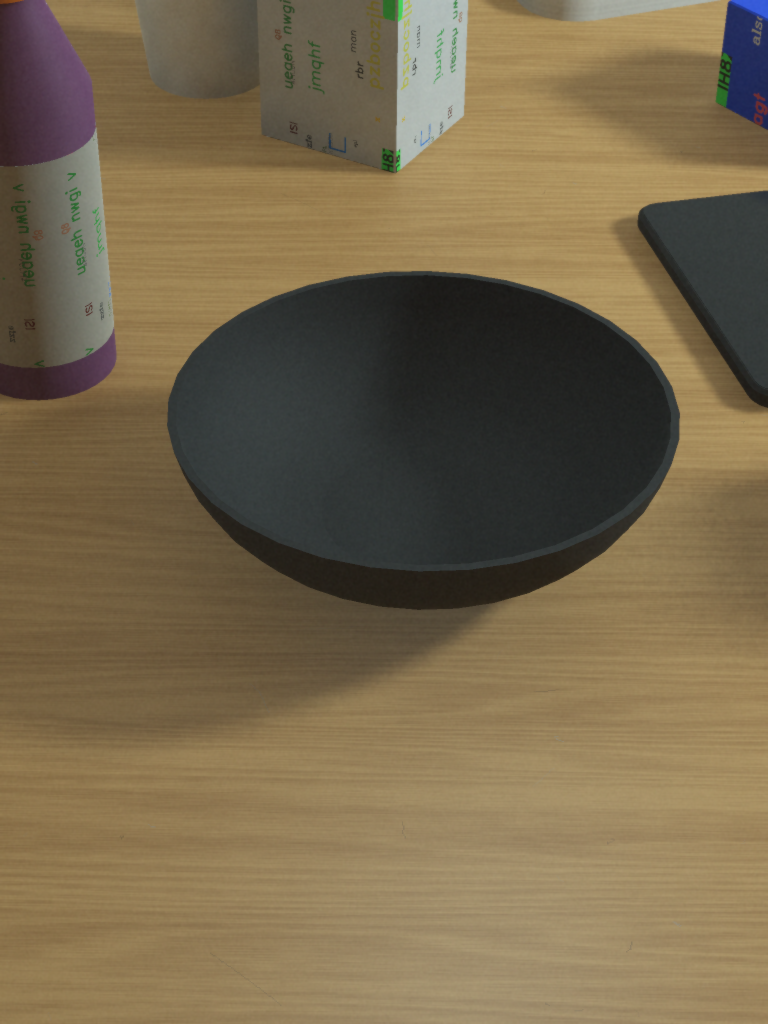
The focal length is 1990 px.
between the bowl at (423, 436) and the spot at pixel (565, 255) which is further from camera The spot at pixel (565, 255).
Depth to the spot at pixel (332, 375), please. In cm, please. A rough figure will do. About 73 centimeters.
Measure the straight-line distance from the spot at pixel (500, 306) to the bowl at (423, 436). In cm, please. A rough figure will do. About 6 centimeters.
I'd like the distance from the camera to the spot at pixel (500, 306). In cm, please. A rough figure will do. About 73 centimeters.
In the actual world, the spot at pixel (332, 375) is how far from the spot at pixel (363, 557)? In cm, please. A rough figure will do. About 9 centimeters.
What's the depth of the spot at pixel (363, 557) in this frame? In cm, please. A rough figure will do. About 68 centimeters.
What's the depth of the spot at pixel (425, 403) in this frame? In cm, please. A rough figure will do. About 74 centimeters.
